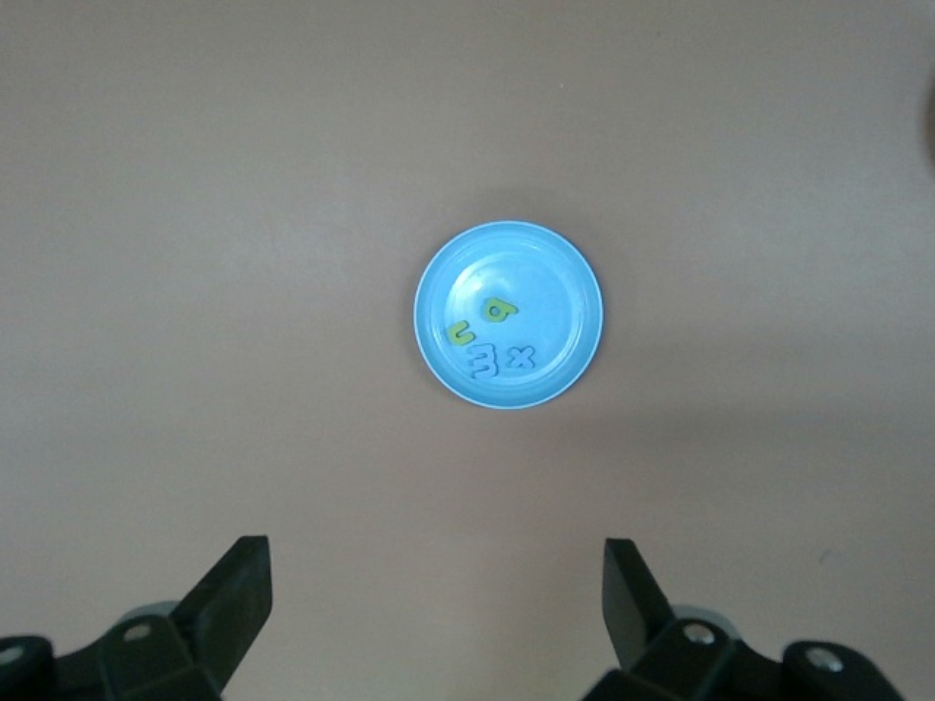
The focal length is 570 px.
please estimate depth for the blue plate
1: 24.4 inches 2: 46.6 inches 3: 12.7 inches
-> 1
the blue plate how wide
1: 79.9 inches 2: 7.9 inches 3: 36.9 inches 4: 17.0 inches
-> 2
